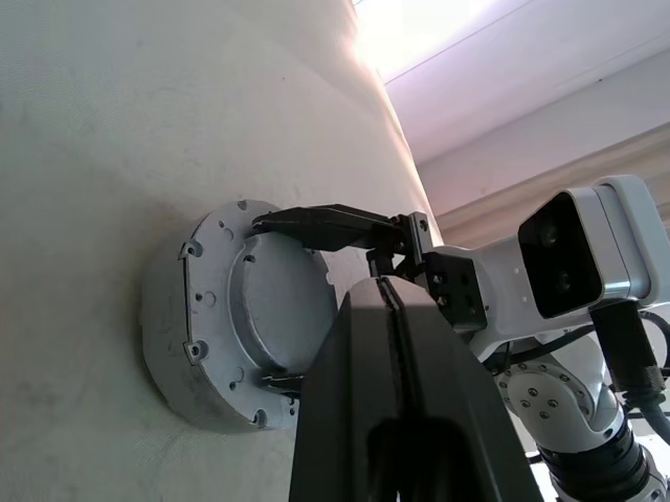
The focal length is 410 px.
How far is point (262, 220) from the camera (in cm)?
17.4
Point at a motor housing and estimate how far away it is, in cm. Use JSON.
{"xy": [215, 315], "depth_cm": 14.1}
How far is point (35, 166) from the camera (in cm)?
13.8
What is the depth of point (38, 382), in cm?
11.6
